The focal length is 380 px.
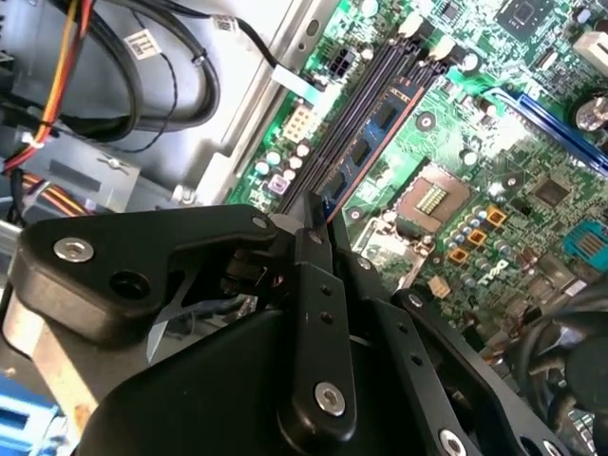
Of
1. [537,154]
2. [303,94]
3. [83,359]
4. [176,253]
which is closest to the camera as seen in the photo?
[83,359]

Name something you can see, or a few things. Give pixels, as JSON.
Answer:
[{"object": "ram", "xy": [365, 142]}]

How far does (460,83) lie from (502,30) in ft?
0.107

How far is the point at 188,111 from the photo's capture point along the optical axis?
23.9 centimetres

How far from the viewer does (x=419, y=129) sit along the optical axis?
23.1cm

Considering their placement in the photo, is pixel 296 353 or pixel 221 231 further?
pixel 221 231

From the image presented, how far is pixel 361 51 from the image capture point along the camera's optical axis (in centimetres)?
20.5

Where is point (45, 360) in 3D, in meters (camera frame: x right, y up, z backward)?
(-0.047, -0.024, -0.067)

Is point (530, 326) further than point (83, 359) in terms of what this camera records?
Yes

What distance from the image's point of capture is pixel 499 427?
80 mm

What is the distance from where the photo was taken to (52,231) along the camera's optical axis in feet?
0.230

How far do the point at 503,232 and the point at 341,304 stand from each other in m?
0.225

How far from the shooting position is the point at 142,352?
7.0 cm

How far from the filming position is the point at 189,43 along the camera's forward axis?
20.4 cm

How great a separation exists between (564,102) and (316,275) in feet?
0.713

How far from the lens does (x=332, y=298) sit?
9.1 centimetres

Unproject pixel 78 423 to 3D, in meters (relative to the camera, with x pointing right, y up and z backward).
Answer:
(-0.037, -0.032, -0.061)

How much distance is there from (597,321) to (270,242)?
21.9 centimetres
